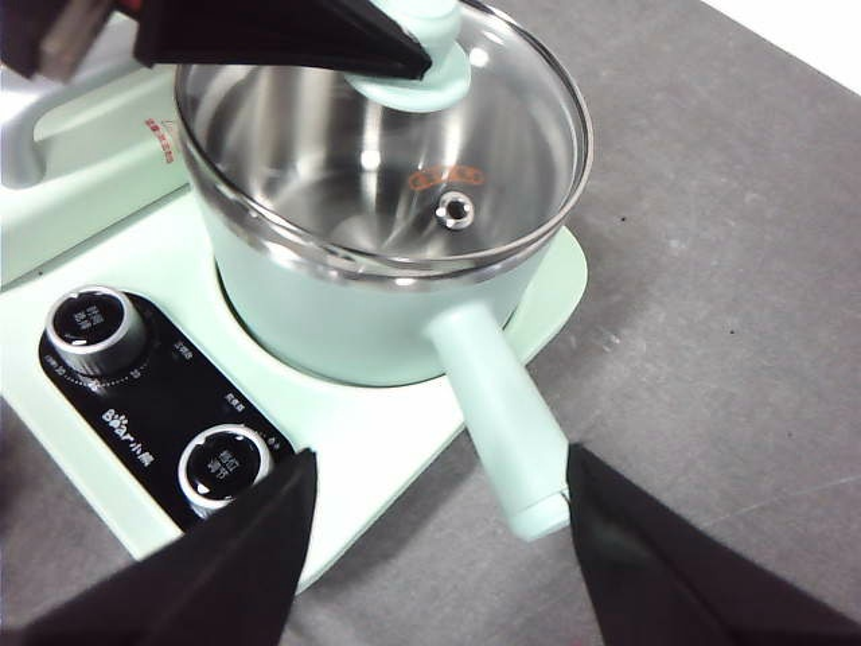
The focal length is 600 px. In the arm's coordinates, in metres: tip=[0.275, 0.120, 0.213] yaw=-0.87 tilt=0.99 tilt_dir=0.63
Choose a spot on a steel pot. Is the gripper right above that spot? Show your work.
Steel pot: pixel (381, 234)
Going straight down, the gripper lands at: (390, 626)
Gap right in the image ≈ -0.018 m
Gap up in the image ≈ 0.146 m
Image right, in the arm's axes = (cos(yaw), sin(yaw)) = (cos(-0.87), sin(-0.87)) = (0.645, -0.764)
Image up, in the arm's axes = (-sin(yaw), cos(yaw)) = (0.764, 0.645)
Move = gap right × image right + gap up × image up = -0.018 × (0.645, -0.764) + 0.146 × (0.764, 0.645) = (0.100, 0.108) m
Target = tip + move = (0.275, 0.120) + (0.100, 0.108) = (0.375, 0.228) m
Distance to move = √(0.100² + 0.108²) = 0.147 m
Lined up (within 0.02 m)? 0.147 ≥ 0.02, so no
